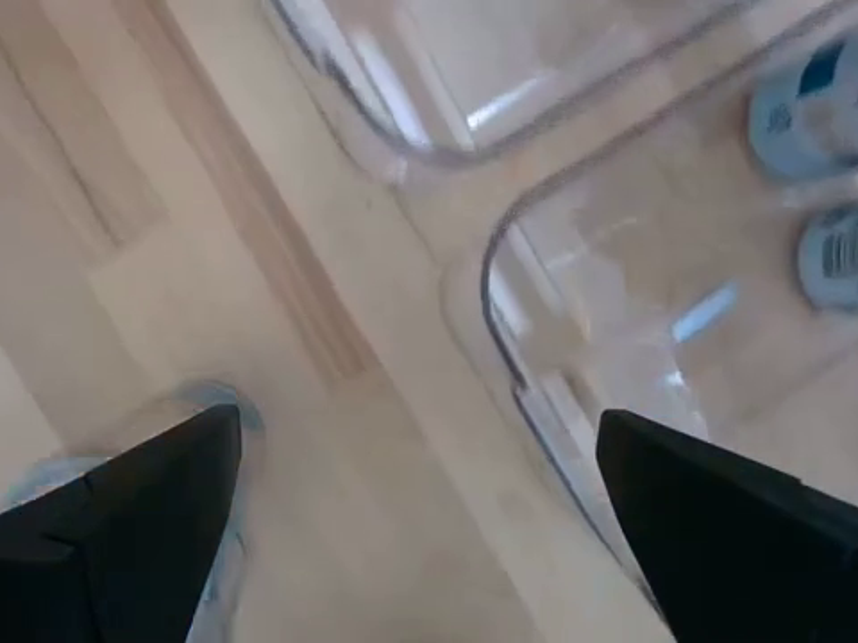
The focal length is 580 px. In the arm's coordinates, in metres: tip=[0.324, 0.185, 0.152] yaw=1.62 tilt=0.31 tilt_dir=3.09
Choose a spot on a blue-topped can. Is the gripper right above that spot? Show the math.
Blue-topped can: at (842, 109)
Where the gripper would land: (380, 344)
Error right in the image ≈ 0.175 m
Error up in the image ≈ 0.096 m
Image right, in the arm's axes = (cos(yaw), sin(yaw)) = (cos(1.62), sin(1.62)) = (-0.049, 0.999)
Image up, in the arm's axes = (-sin(yaw), cos(yaw)) = (-0.999, -0.049)
Move = error right * image right + error up * image up = 0.175 * (-0.049, 0.999) + 0.096 * (-0.999, -0.049) = (-0.104, 0.170) m
New position = tip + move = (0.324, 0.185) + (-0.104, 0.170) = (0.220, 0.355) m
Length of the move = sqrt((-0.104)^2 + 0.170^2) = 0.199 m
Lined up (within 0.02 m)? 0.199 >= 0.02, so no
